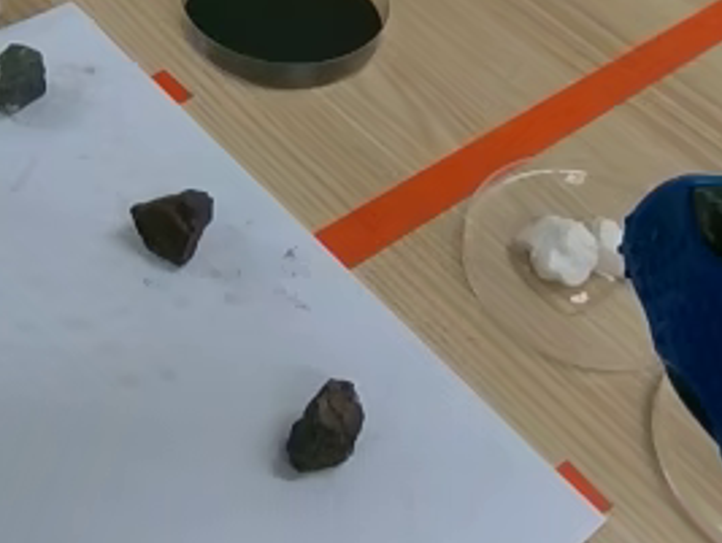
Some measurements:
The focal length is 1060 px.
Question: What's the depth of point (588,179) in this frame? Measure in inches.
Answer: 16.4in or so.

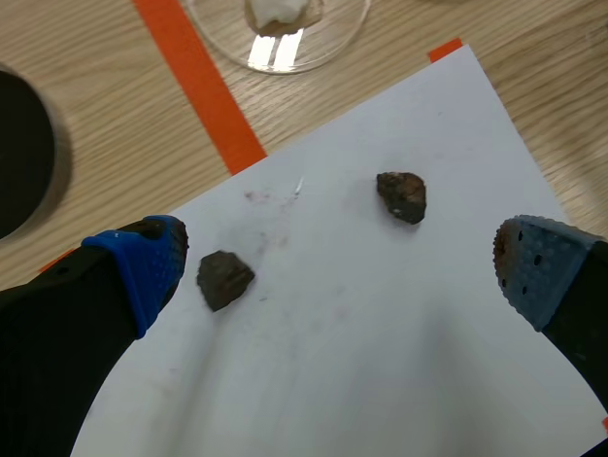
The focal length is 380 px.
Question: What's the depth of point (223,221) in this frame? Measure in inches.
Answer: 7.3in or so.

